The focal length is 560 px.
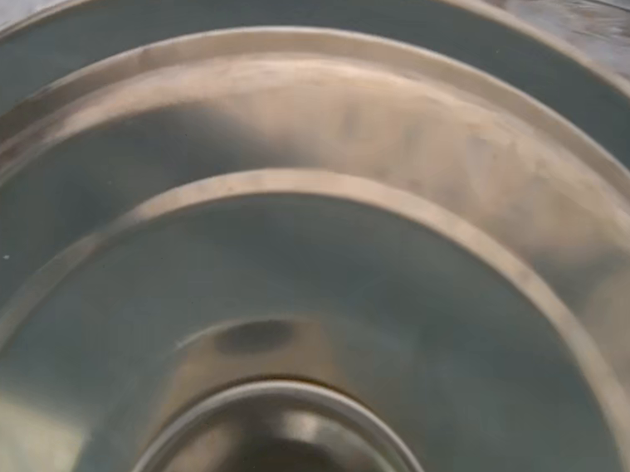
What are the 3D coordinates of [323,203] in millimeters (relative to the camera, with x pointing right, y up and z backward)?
(1, 7, -125)

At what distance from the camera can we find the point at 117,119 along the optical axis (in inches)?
4.94

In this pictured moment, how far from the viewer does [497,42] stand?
4.79 inches

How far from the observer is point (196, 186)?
127 mm

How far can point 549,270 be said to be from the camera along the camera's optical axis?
0.408ft

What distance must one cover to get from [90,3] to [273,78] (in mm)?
44

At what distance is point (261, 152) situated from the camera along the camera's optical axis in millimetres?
126

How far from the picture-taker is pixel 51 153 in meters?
0.13

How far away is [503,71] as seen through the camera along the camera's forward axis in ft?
0.40

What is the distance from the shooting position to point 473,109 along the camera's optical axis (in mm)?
124

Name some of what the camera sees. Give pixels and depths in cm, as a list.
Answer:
- steel lid (274,172): 12.6 cm

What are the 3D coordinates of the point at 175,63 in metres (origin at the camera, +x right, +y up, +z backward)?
(-0.032, 0.036, -0.124)
